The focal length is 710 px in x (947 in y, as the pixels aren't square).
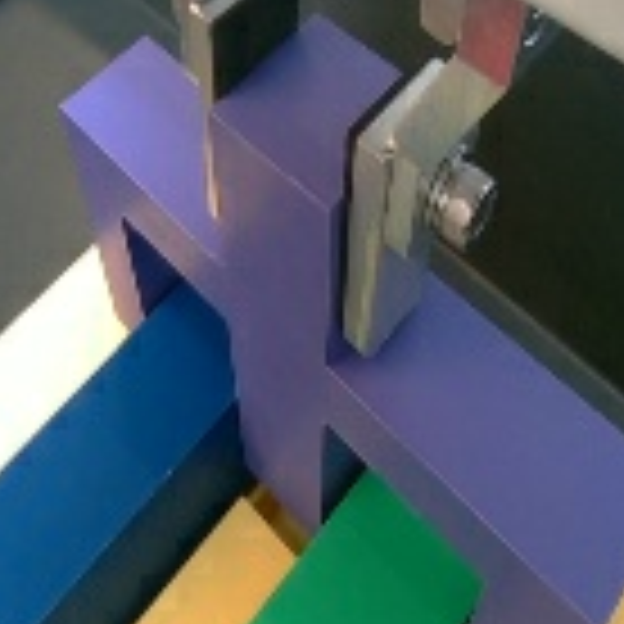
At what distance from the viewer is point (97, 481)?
180 mm

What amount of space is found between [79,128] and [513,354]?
0.118m

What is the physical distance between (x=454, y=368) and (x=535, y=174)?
0.150m

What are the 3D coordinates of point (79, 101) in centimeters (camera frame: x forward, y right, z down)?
(19.0, -6.3, -4.2)

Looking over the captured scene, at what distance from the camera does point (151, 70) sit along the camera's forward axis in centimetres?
19.8

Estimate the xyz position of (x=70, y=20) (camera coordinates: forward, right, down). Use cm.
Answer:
(41.9, -14.3, -12.9)

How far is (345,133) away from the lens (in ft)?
0.448

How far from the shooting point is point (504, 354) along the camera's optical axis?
156 mm

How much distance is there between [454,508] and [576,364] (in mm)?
168

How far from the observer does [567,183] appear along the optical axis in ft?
0.905

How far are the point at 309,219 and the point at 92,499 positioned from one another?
8.7cm

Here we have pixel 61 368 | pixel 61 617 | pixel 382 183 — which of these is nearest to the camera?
pixel 382 183

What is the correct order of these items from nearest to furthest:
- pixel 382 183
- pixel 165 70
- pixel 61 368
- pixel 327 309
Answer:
pixel 382 183 → pixel 327 309 → pixel 165 70 → pixel 61 368

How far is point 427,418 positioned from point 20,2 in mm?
381

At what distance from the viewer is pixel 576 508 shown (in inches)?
5.38

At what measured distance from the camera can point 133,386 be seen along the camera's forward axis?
195 millimetres

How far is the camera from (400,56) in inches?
12.44

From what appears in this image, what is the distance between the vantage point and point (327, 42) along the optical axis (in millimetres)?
149

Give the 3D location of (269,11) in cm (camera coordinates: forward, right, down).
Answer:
(14.4, -0.9, -4.5)

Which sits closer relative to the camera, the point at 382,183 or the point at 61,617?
the point at 382,183

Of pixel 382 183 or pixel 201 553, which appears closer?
pixel 382 183
